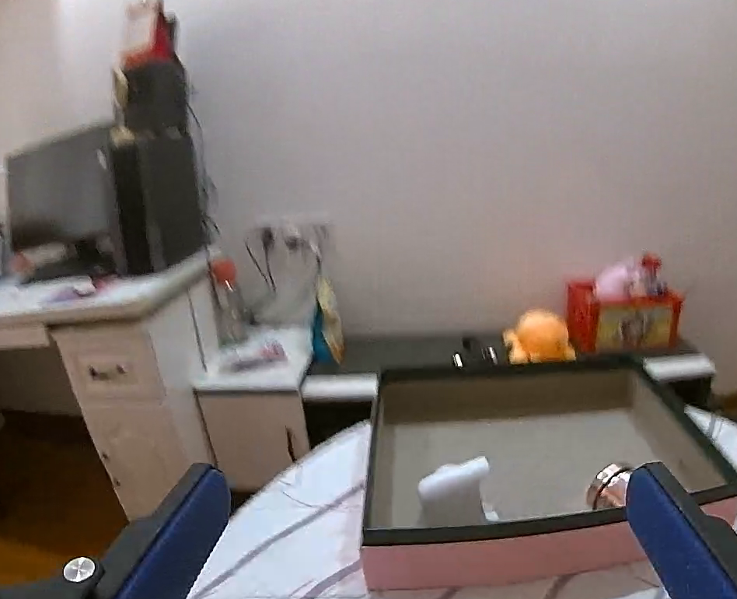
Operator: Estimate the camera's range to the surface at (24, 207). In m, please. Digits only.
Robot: 1.317
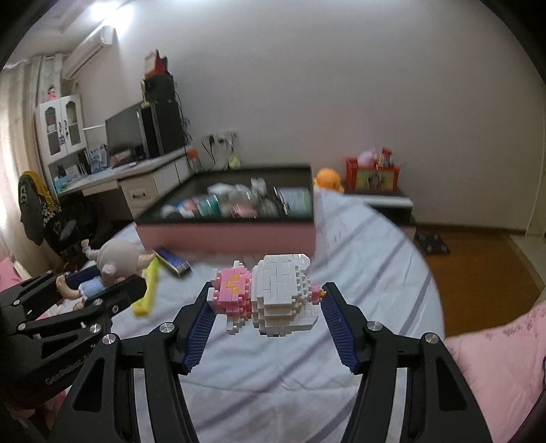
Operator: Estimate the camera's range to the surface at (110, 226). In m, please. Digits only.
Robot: 2.003
